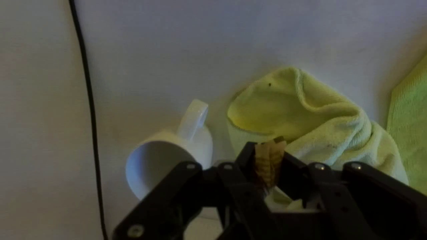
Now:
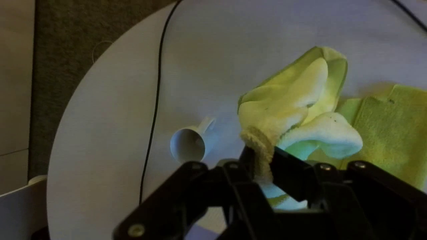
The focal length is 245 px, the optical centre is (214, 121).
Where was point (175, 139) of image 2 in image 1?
[128, 170]
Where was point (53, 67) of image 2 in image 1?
out of view
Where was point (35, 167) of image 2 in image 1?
out of view
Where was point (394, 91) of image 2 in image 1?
out of view
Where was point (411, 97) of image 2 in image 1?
out of view
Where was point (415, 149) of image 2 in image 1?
out of view
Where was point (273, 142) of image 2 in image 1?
moved
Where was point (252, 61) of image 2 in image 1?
out of view
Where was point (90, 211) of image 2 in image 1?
out of view
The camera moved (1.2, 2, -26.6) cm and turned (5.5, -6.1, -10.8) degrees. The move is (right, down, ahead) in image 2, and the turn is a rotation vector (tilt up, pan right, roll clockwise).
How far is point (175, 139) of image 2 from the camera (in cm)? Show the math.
In image 1: (128, 170)
Lens distortion: small
With the camera's turn undone = (128, 170) rotated by (-5.5, 6.1, 10.8) degrees = (145, 178)
Parallax in y = 178 - 139 = 39 px
Pixels from centre = 178 - 121 = 57 px
Depth = (focal length × move down - pixels from centre × move ahead) / parallax = (245 × 2 - 57 × (-26.6)) / 39 = (490 - (-1516.2)) / 39 = 2006.2 / 39 = 51.4 cm
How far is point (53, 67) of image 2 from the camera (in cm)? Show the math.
In image 1: out of view, so can't triangulate
Depth by eye ≈ 165.8 cm
